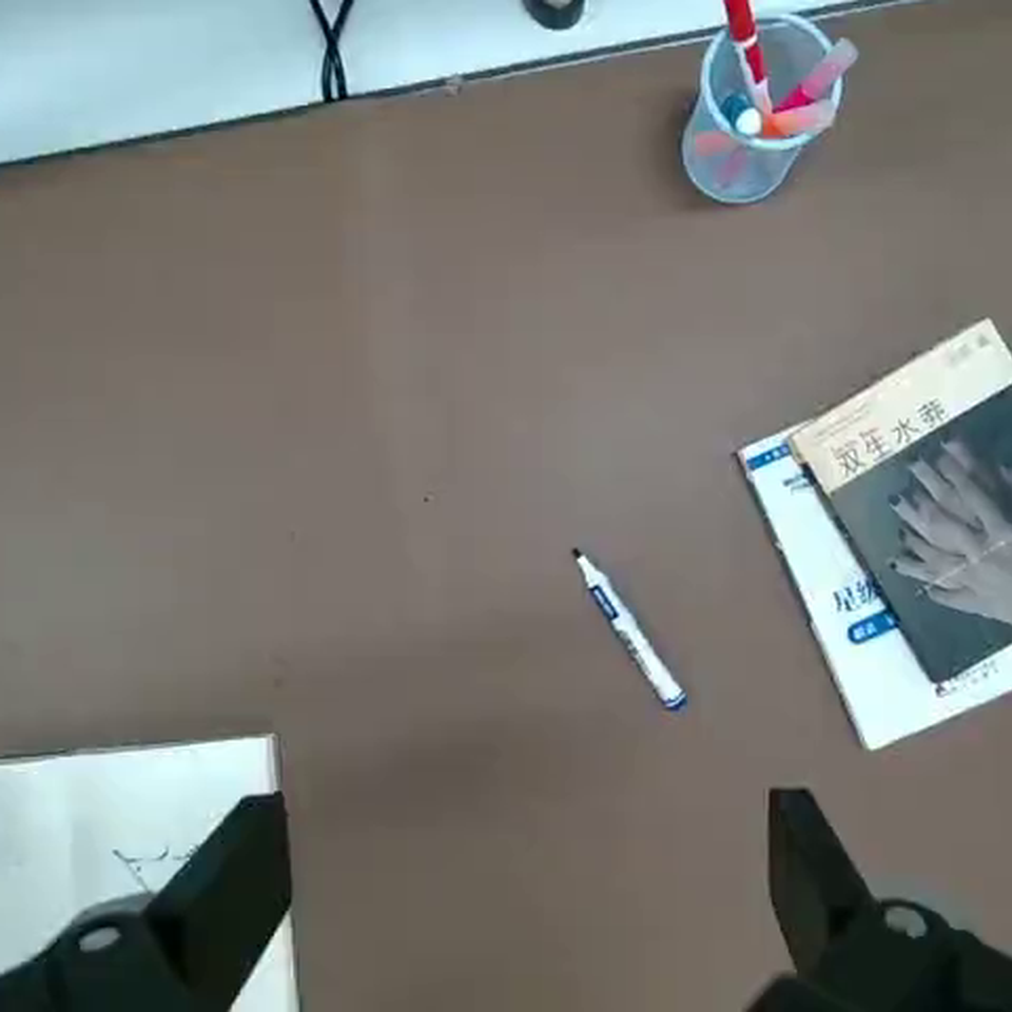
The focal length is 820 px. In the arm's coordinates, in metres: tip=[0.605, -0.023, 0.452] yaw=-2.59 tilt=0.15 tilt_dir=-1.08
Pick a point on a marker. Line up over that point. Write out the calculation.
Marker: pixel (623, 620)
Going straight down, the gripper lands at: (566, 605)
Error right in the image: about 0.041 m
Error up in the image: about -0.010 m
Image right, in the arm's axes = (cos(yaw), sin(yaw)) = (cos(-2.59), sin(-2.59)) = (-0.852, -0.524)
Image up, in the arm's axes = (-sin(yaw), cos(yaw)) = (0.524, -0.852)
Move = error right * image right + error up * image up = 0.041 * (-0.852, -0.524) + (-0.010) * (0.524, -0.852) = (-0.040, -0.013) m
New position = tip + move = (0.605, -0.023) + (-0.040, -0.013) = (0.565, -0.036) m
Length of the move = sqrt((-0.040)^2 + (-0.013)^2) = 0.042 m
Lined up to begin with (within 0.02 m)? 0.042 >= 0.02, so no
